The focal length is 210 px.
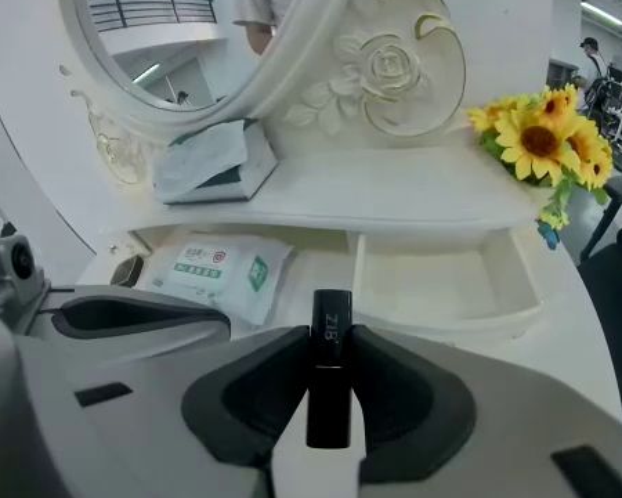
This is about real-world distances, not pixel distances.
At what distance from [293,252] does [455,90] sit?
275mm

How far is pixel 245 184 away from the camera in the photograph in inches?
8.27

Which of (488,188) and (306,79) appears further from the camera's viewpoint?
(306,79)

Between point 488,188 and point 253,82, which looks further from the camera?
point 253,82

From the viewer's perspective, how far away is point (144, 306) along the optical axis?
0.11 meters

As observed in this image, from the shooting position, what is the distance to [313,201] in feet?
0.64

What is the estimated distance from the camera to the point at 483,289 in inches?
6.53

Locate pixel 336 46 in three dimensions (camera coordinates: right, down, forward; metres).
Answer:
(0.022, -0.203, 0.153)

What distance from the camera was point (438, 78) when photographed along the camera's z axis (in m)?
0.15

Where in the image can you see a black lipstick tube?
(326,397)

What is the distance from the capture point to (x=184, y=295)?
22.5 cm

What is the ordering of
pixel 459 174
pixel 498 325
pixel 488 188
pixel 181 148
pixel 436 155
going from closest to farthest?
pixel 498 325 < pixel 488 188 < pixel 459 174 < pixel 436 155 < pixel 181 148

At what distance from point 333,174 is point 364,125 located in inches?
2.89

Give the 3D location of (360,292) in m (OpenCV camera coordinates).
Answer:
(0.034, 0.031, 0.145)

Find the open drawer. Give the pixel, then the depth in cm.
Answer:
(440, 280), 18.7 cm

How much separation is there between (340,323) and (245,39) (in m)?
0.32

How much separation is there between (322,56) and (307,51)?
0.02 meters

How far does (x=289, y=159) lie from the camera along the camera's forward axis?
0.885 feet

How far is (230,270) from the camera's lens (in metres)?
0.23
